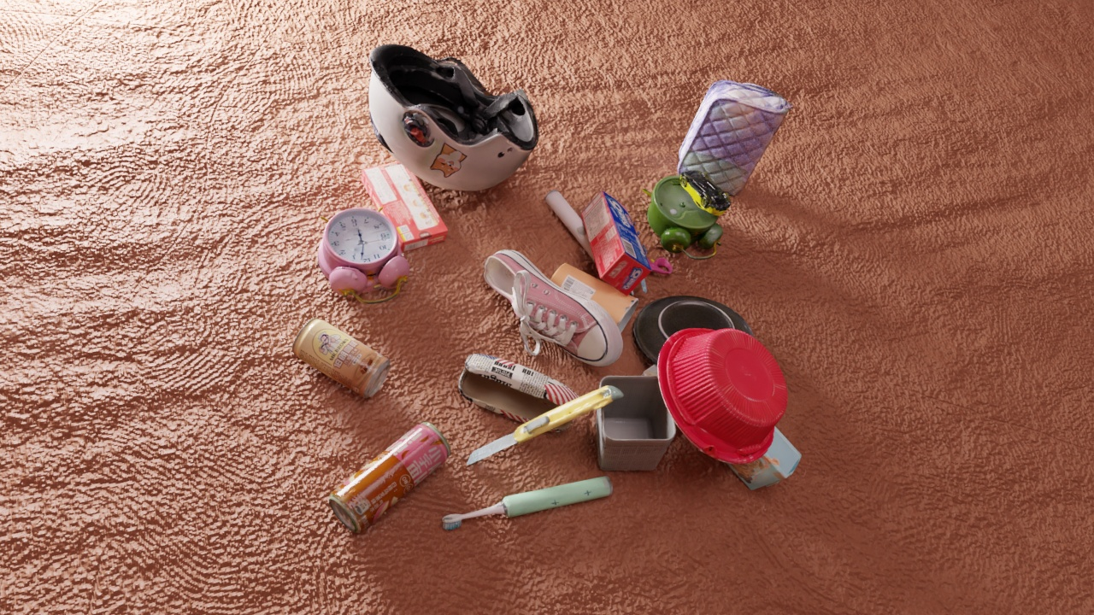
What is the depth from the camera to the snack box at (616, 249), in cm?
118.0
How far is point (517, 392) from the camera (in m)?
1.00
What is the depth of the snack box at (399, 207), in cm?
119.4
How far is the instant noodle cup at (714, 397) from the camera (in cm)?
99.7
